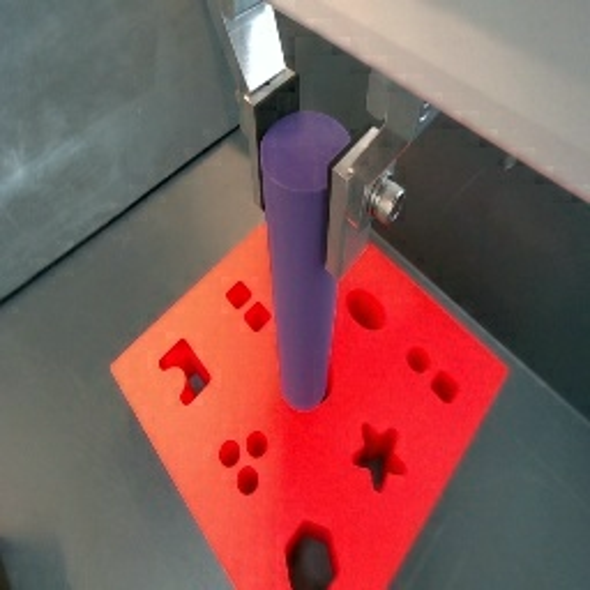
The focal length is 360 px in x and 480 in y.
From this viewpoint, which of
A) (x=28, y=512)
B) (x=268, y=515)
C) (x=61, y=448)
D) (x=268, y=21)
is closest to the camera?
(x=268, y=21)

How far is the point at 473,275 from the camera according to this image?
0.34m

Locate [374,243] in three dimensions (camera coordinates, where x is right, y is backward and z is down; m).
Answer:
(0.098, -0.408, -0.044)

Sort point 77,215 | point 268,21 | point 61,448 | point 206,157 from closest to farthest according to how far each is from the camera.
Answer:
point 268,21 → point 61,448 → point 77,215 → point 206,157

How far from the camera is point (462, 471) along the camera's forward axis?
29.7 cm

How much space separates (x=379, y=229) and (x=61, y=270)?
358mm

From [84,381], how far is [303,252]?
293 mm

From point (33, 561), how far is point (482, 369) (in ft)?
1.20

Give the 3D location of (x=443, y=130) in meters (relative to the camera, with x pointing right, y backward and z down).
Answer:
(0.137, -0.314, -0.109)

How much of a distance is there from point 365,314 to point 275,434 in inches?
4.85

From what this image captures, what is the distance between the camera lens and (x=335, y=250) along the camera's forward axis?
0.412ft

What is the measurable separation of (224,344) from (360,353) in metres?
0.11

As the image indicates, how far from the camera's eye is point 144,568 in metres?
0.27

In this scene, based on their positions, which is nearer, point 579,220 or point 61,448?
point 579,220

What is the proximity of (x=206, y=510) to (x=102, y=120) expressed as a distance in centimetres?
36.1

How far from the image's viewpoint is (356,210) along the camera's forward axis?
11.5 centimetres

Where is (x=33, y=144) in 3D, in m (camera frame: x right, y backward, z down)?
(-0.280, -0.391, -0.124)

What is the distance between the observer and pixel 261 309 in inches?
12.48

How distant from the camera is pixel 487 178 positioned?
0.30 m

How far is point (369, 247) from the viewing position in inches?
13.36

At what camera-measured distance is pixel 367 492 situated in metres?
0.24

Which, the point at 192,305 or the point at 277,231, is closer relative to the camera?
the point at 277,231
